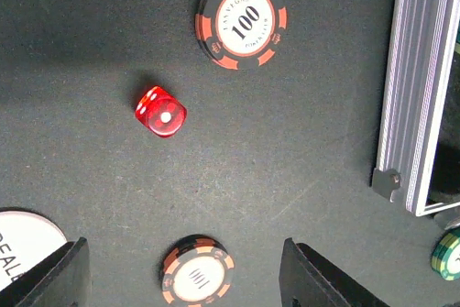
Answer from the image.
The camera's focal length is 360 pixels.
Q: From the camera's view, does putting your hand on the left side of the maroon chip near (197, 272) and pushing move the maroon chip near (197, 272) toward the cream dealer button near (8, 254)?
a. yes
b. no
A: b
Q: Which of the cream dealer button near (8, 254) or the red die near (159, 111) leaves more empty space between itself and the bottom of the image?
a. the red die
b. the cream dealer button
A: a
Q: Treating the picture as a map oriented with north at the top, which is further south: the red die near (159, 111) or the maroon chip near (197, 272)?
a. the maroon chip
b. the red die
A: a
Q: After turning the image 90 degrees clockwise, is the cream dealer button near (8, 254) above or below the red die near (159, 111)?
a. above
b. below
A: a
